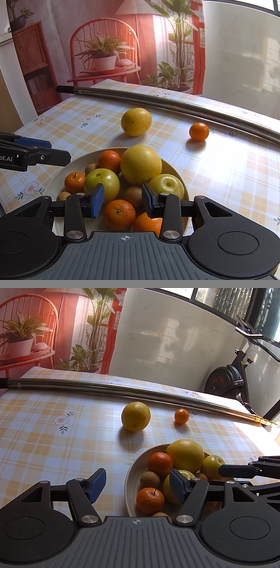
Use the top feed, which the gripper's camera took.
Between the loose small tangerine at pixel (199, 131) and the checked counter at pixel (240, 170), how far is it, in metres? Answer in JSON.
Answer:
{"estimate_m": 0.106}
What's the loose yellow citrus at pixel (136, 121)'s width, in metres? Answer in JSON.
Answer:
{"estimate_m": 0.061}
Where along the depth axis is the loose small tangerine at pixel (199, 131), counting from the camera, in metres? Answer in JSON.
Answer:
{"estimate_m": 0.278}
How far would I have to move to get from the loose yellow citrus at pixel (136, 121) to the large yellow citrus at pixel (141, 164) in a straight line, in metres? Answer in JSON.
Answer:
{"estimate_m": 0.114}
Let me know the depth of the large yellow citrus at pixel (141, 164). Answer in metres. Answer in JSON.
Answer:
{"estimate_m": 0.204}
